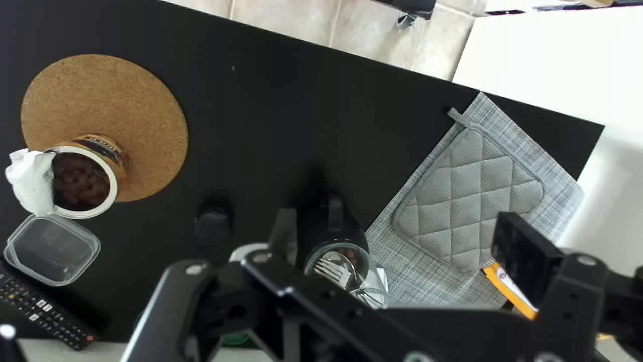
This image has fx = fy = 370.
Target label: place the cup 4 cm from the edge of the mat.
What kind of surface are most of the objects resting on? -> A black tabletop
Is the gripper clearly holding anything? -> No, it isn't clearly holding anything.
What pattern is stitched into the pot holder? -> It has a quilted diamond pattern.
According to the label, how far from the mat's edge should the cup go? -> 4 cm
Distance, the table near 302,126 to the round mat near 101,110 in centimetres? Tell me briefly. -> That's roughly 24.6 cm.
